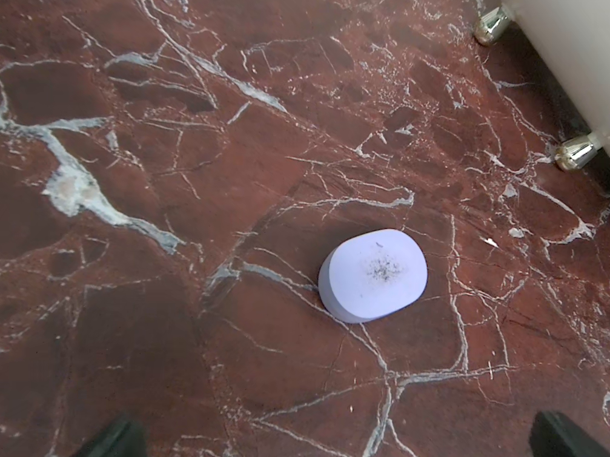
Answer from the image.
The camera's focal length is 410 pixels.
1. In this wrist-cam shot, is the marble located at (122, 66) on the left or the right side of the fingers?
left
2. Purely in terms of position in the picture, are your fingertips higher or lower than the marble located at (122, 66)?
lower
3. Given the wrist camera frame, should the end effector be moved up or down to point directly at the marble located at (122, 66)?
up
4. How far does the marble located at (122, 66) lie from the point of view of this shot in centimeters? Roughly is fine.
23
